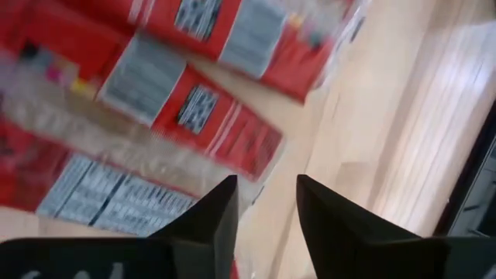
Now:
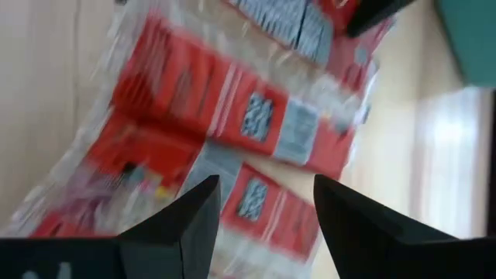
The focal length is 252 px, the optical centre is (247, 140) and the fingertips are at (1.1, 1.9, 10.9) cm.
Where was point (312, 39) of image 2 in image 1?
out of view
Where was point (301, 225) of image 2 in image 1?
[255, 142]
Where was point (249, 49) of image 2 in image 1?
out of view
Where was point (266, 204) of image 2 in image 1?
[213, 116]
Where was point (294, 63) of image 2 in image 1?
out of view
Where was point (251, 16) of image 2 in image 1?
out of view
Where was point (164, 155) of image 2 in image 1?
[79, 40]
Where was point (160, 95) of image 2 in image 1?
out of view
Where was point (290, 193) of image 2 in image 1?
[245, 108]
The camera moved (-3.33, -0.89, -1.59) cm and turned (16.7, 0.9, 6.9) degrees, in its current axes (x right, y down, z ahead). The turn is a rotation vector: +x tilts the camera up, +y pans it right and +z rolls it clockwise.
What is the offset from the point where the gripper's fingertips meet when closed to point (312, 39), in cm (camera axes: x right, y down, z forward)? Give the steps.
In image 1: out of view, so can't triangulate
Depth by eye ≈ 15.7 cm
Right of the camera = (x - centre x) × depth / focal length = (312 - 247) × 15.7 / 252 = 4.0 cm
Down from the camera = (y - centre y) × depth / focal length = (39 - 140) × 15.7 / 252 = -6.3 cm
From the fingertips = (right, down, depth) - fingertips = (4.0, -6.3, 15.7) - (1.1, 1.9, 10.9) = (2.9, -8.2, 4.8) cm
Is that point where the fingertips would close? no
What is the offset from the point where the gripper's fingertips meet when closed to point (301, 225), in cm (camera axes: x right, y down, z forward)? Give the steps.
In image 1: (255, 142)
Lens distortion: small
Corrected for the turn = (255, 142) rotated by (-16.7, -0.9, -6.9) degrees = (256, 217)
Parallax in x = 256 - 301 = -45 px
Pixels from centre = 256 - 247 = 9 px
Depth = (focal length × move right - pixels from centre × move ahead) / parallax = (252 × (-3.33) - 9 × (-1.59)) / (-45) = (-839.16 - (-14.31)) / (-45) = -824.85 / (-45) = 18.3 cm
Right of the camera = (x - centre x) × depth / focal length = (301 - 247) × 18.3 / 252 = 3.9 cm
Down from the camera = (y - centre y) × depth / focal length = (225 - 140) × 18.3 / 252 = 6.2 cm
From the fingertips = (right, down, depth) - fingertips = (3.9, 6.2, 18.3) - (1.1, 1.9, 10.9) = (2.8, 4.3, 7.4) cm
Is that point where the fingertips would close? no
